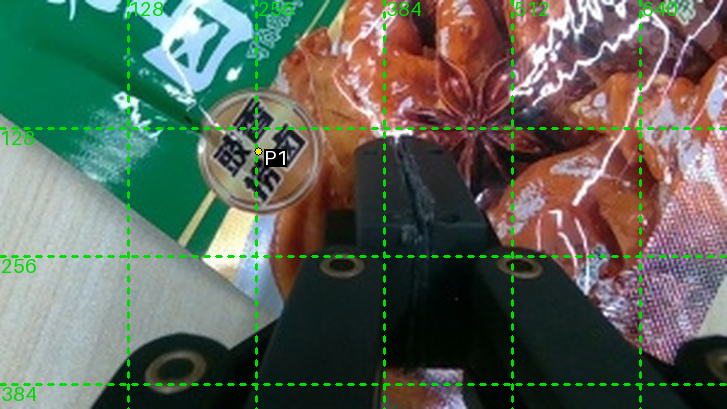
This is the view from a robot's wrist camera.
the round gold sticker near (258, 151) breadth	0.025 m
